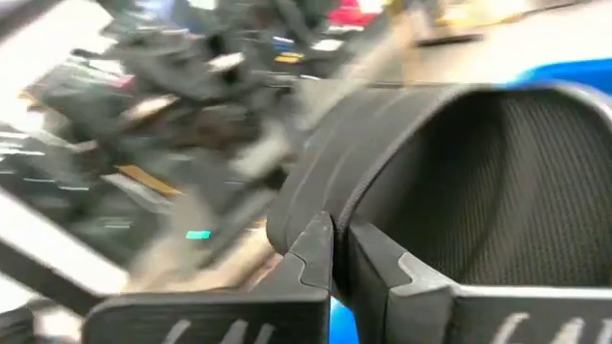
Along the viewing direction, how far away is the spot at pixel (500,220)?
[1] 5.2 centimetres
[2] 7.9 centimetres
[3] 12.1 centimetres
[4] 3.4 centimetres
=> [3]
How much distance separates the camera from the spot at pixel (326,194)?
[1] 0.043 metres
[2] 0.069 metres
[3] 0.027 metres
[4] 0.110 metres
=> [4]
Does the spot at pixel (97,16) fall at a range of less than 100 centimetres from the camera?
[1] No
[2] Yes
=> [1]
